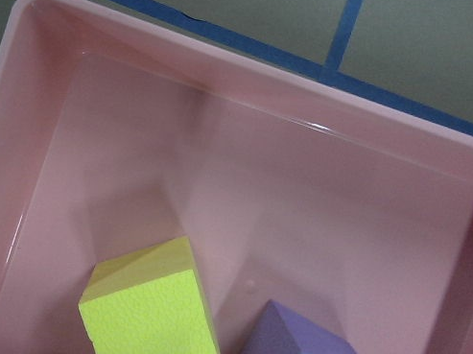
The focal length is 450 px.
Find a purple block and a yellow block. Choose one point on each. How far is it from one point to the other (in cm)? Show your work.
Purple block: at (299, 338), depth: about 24.9 cm
Yellow block: at (147, 307), depth: about 22.8 cm
Offset across the image: about 8.8 cm
Depth offset = 24.9 - 22.8 = 2.1 cm
Straight-line distance = sqrt(offset across the image^2 + depth offset^2) = sqrt(8.8^2 + 2.1^2) = 9.0 cm
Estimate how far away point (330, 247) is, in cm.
29.2
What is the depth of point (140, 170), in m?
0.29
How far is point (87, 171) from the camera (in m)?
0.29
